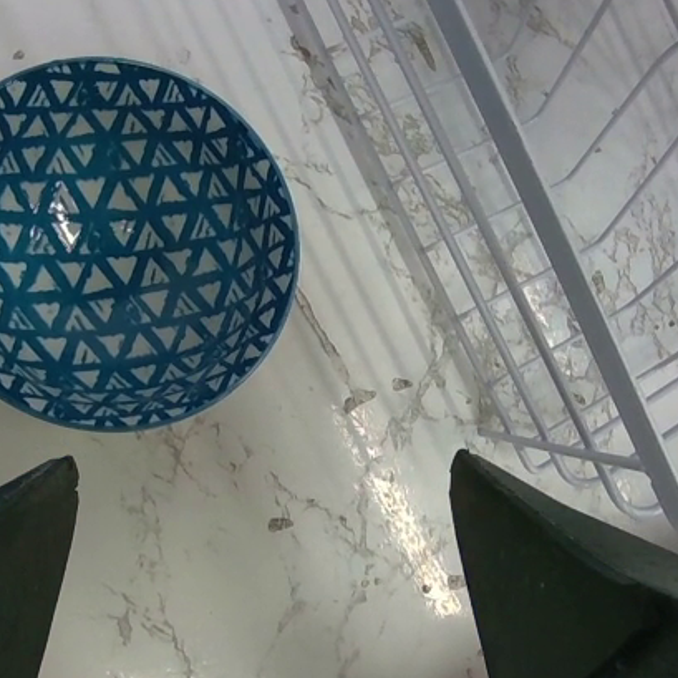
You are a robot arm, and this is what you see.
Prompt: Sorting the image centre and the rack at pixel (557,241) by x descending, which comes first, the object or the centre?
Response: The object.

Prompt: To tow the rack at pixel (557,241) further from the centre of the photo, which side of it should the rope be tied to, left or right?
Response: Right.

